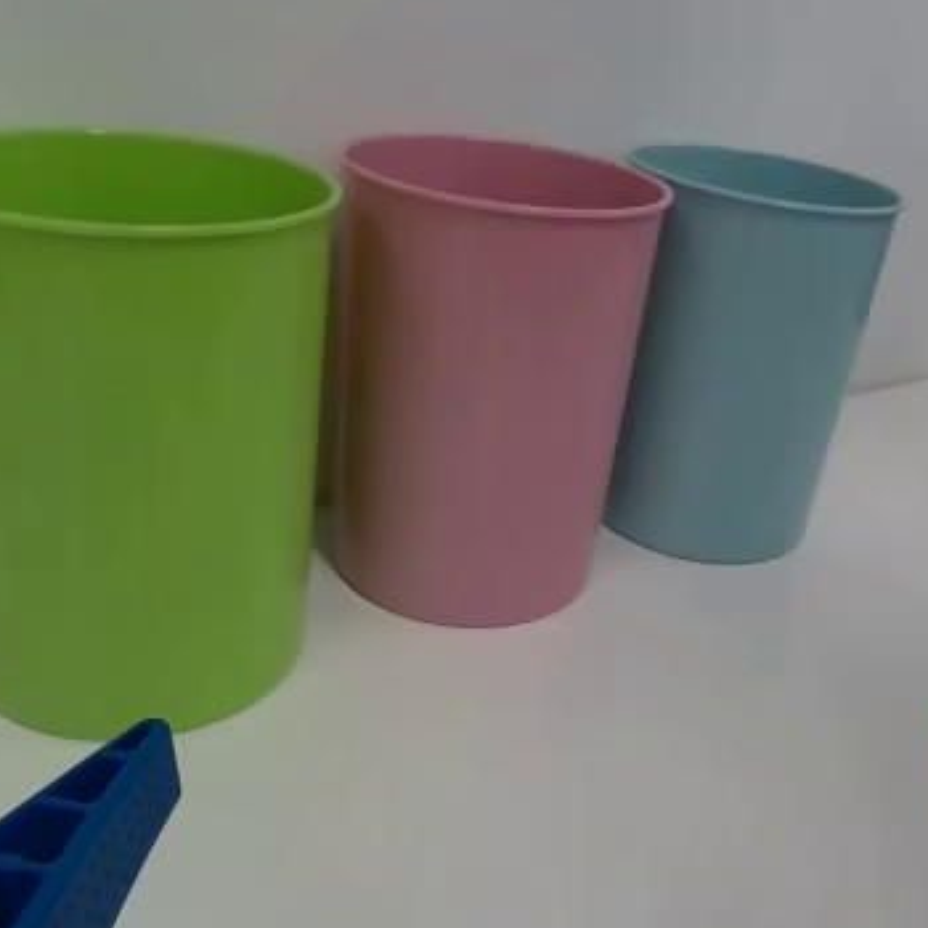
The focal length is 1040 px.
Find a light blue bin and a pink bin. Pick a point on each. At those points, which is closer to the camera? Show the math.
Light blue bin: pixel (756, 316), depth ≈ 57.1 cm
Pink bin: pixel (486, 340), depth ≈ 46.9 cm
Comparison: 46.9 < 57.1
Closer: pink bin
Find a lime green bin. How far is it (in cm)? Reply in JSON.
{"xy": [128, 385], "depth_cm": 36.7}
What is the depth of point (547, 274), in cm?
46.0
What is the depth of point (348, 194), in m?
0.49
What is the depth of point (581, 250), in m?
0.46
